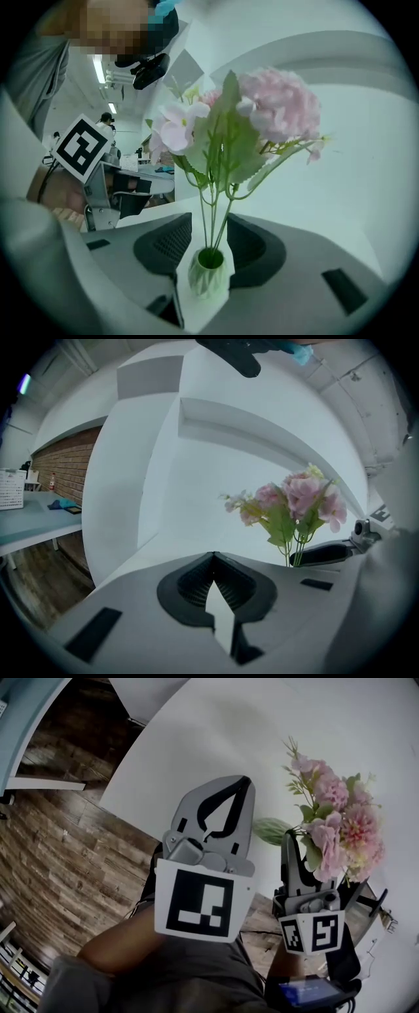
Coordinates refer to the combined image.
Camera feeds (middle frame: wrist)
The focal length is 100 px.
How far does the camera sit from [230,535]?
1.691 ft

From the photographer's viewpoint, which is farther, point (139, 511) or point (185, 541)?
point (185, 541)

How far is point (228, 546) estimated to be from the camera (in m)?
0.52

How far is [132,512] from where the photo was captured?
28.9 cm

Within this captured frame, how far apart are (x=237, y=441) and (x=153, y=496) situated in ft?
1.63

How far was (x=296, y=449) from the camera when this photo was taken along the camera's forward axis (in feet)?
1.45

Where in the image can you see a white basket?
(11,488)

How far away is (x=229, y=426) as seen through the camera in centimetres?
44.5

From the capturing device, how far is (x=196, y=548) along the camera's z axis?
50.0 cm

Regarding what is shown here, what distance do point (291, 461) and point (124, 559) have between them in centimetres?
100.3

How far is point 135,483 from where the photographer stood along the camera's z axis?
282 mm

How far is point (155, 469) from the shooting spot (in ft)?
1.09

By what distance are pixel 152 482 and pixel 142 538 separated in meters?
0.23

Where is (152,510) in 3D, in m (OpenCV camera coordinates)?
(-0.255, 0.018, 0.389)

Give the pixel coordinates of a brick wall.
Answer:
(62, 463)

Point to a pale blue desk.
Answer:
(33, 525)

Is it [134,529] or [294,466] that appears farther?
[294,466]

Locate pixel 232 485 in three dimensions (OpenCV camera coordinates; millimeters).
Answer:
(108, -109, 492)

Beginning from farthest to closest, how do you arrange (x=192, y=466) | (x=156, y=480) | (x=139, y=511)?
(x=192, y=466), (x=156, y=480), (x=139, y=511)

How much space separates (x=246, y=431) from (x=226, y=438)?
123mm
